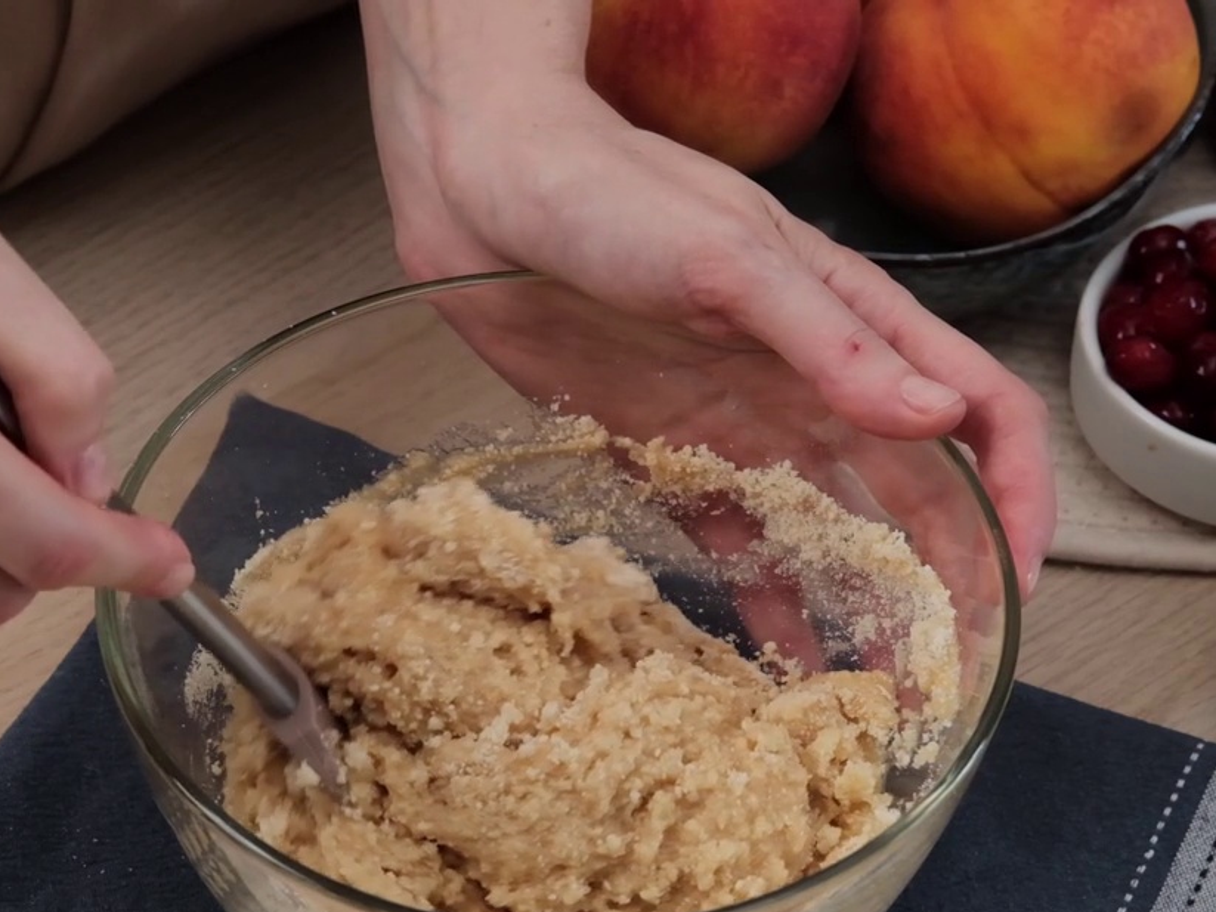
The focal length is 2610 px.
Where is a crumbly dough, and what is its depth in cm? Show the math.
Pixel: (540, 726)
Opposite edges: (244, 618), (891, 822)
Size in pixels = √((891 - 244)² + (822 - 618)²) = 678 px
Physical size ≈ 15.3 cm
Distance from the camera = focal length × physical size / size in pixels = 2610 × 15.3 / 678 = 58.9 cm
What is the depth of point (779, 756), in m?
0.584
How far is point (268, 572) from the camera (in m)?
0.628
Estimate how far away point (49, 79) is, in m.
0.759
